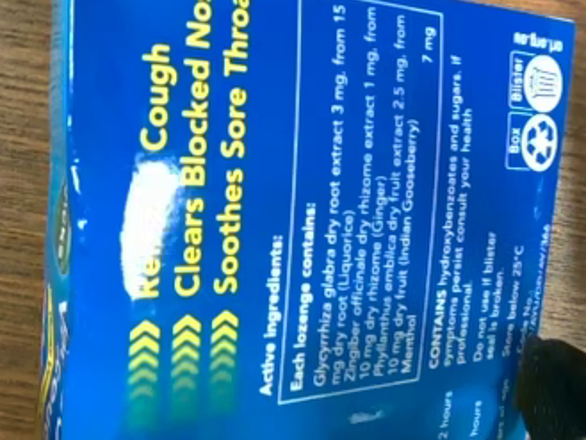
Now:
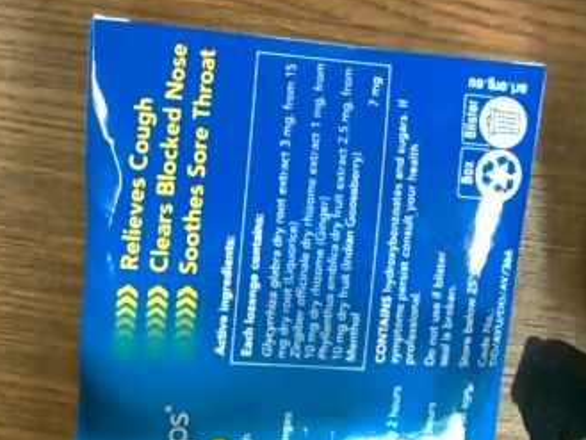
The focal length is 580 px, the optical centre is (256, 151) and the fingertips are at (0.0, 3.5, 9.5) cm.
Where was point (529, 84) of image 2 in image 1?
[564, 42]
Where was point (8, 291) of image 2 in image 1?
out of view
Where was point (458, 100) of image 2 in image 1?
[505, 58]
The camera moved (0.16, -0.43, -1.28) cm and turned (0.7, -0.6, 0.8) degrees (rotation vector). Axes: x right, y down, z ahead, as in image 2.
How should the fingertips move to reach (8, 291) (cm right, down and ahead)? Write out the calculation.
In image 1: out of view, so can't triangulate
Depth by eye ≈ 12.7 cm
Right of the camera = (x - centre x) × depth / focal length = (8 - 256) × 12.7 / 580 = -5.4 cm
Down from the camera = (y - centre y) × depth / focal length = (291 - 151) × 12.7 / 580 = 3.1 cm
Offset = (right, down, depth) - fingertips = (-5.4, 3.1, 12.7) - (0.0, 3.5, 9.5) = (-5.4, -0.4, 3.2) cm
Would the fingertips close on that exact spot? no
